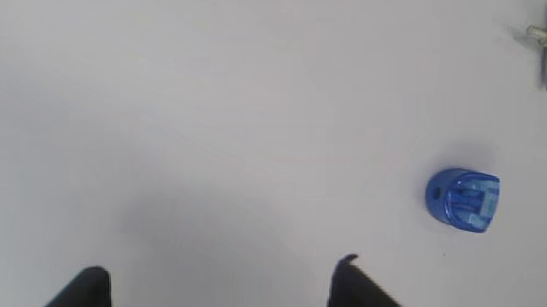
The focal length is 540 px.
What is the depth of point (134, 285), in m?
0.305
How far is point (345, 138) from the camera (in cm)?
31.7
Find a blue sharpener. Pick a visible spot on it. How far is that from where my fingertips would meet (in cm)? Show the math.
Where the fingertips would meet: pixel (220, 305), depth ≈ 12.0 cm
Blue sharpener: pixel (462, 198), depth ≈ 31.7 cm
Ahead = object depth − fingertip depth = 31.7 − 12.0 = 19.7 cm
Right of the fingertips ≈ 14.4 cm
Down from the fingertips ≈ -1.1 cm
Total distance = √(ahead² + right² + down²) = √(19.7² + 14.4² + (-1.1)²) = 24.4 cm
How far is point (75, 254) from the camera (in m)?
0.297
